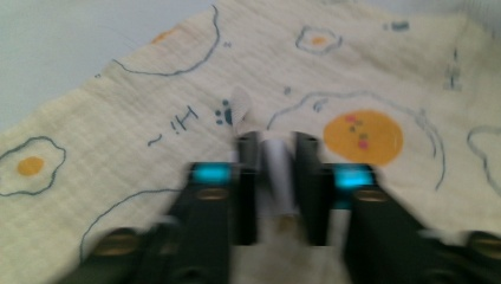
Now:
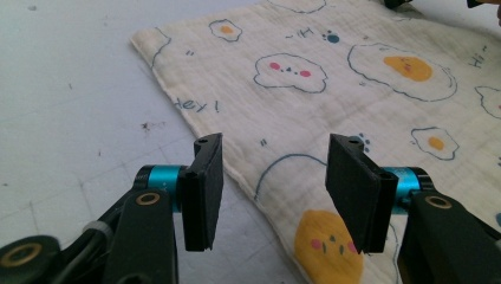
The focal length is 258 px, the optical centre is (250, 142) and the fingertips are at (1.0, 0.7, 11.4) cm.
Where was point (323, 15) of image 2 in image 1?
[213, 71]
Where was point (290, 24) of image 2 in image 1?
[158, 105]
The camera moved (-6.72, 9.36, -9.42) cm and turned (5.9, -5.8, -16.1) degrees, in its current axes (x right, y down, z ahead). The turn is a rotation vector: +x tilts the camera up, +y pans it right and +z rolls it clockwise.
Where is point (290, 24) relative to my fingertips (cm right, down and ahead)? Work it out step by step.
Match in image 1: (158, 105)
Lens distortion: small
Corrected for the turn = (158, 105) rotated by (-5.9, 5.8, 16.1) degrees = (197, 113)
Parallax in x = 197 - 290 = -93 px
Pixels from centre = 197 - 250 = -53 px
Depth = (focal length * move right - pixels from centre * move ahead) / parallax = (258 * (-6.72) - (-53) * (-9.42)) / (-93) = (-1733.76 - 499.26) / (-93) = -2233.02 / (-93) = 24.0 cm
Right of the camera = (x - centre x) * depth / focal length = (290 - 250) * 24.0 / 258 = 3.7 cm
Down from the camera = (y - centre y) * depth / focal length = (24 - 142) * 24.0 / 258 = -11.0 cm
From the fingertips = (right, down, depth) - fingertips = (3.7, -11.0, 24.0) - (1.0, 0.7, 11.4) = (2.7, -11.7, 12.6) cm
Would closing now pinch that exact spot? no
